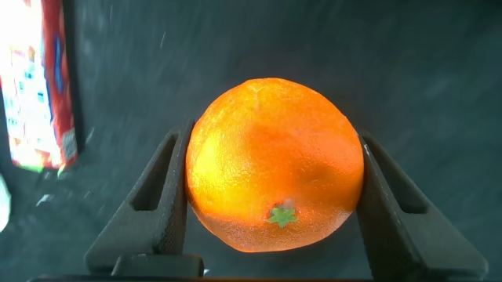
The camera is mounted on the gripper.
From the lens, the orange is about 8.2 centimeters away.
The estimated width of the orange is 6.6 centimeters.
